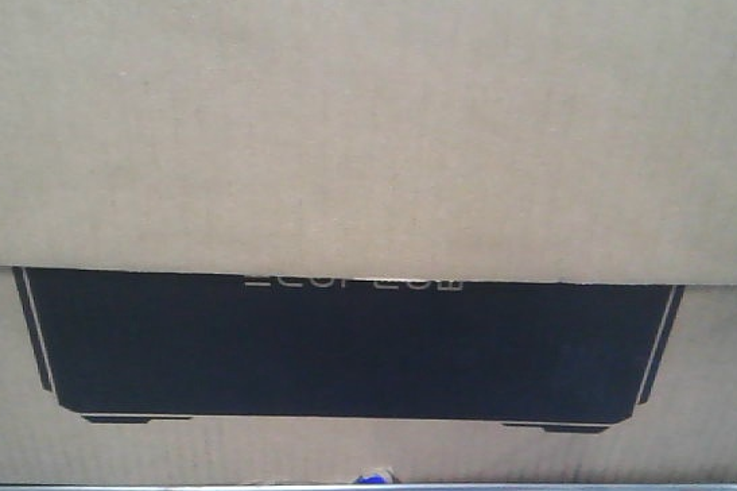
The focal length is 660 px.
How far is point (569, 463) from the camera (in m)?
0.30
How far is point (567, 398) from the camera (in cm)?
28.3
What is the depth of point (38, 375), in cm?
27.2
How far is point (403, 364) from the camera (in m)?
0.27
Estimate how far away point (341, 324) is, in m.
0.26
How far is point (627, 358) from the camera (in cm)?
27.4
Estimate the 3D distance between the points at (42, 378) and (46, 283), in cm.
4.6
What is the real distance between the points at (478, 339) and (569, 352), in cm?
3.8
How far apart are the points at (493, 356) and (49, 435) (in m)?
0.19
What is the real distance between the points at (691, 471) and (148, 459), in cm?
24.7
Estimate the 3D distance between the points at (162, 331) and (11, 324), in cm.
5.8
